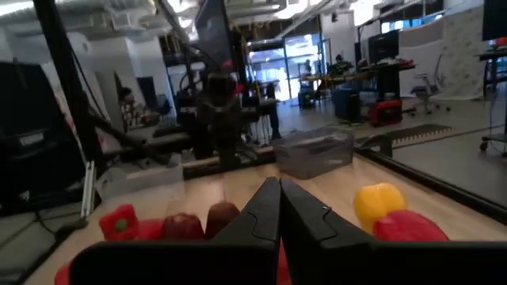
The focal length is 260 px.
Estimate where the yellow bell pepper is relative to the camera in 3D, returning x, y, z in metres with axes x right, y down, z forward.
(0.177, 0.078, 0.369)
